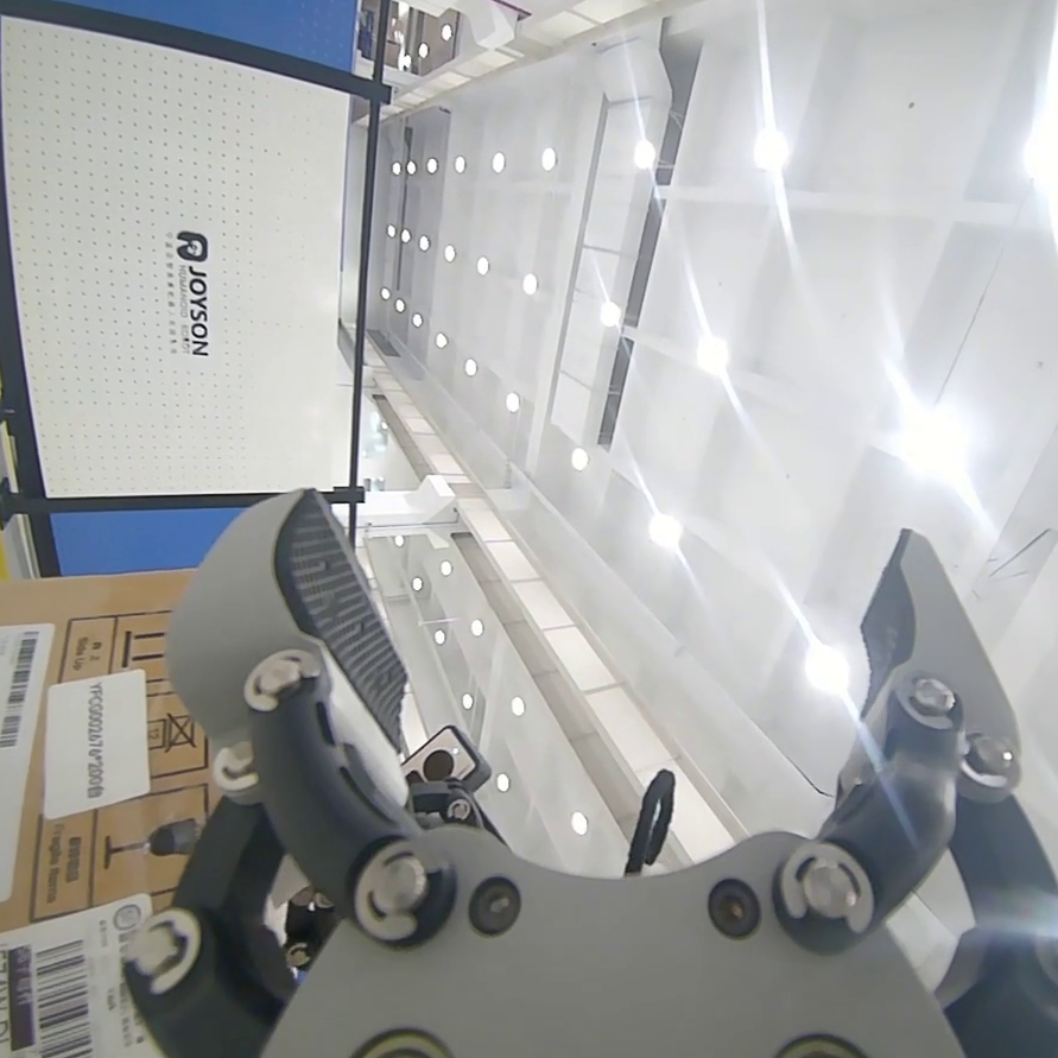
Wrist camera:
Q: Edge to edge, how wide is the white label at pixel <96, 722>? No need to be exact. Reply in plain English.
A: To grasp the white label at pixel <96, 722>, the gripper must open about 3 cm.
Q: In this picture, how far from the camera is the brown cardboard box at pixel <81, 861>? No need to be exact. Reply in plain English.
A: Looking through the camera, the brown cardboard box at pixel <81, 861> is about 16 cm away.
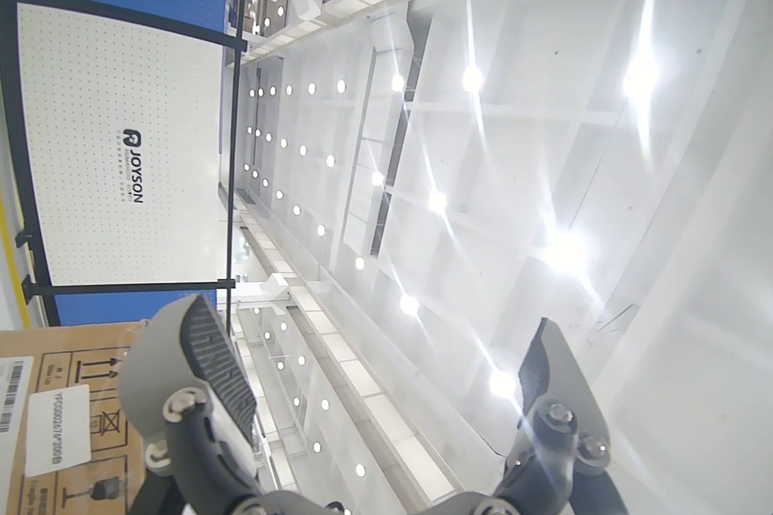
Q: In this picture, how far from the camera is the brown cardboard box at pixel <68, 356>? No need to be exact. Reply in plain English.
A: Looking through the camera, the brown cardboard box at pixel <68, 356> is about 20 cm away.
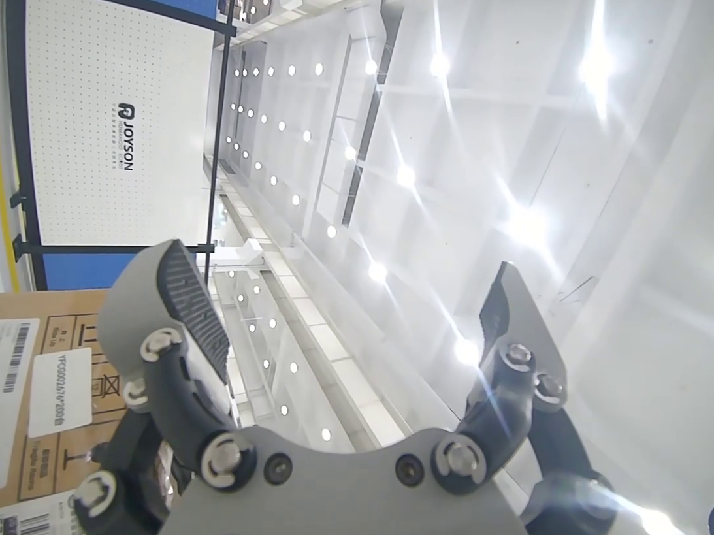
Q: In this picture, how far from the camera is the white label at pixel <62, 392>? No need to be exact. Reply in plain English.
A: Looking through the camera, the white label at pixel <62, 392> is about 17 cm away.
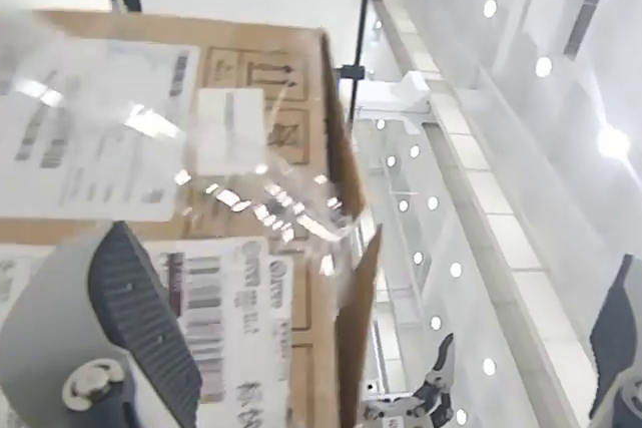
Q: In this picture, how far from the camera is the white label at pixel <232, 115>? No need to be exact. Reply in plain English.
A: Looking through the camera, the white label at pixel <232, 115> is about 22 cm away.
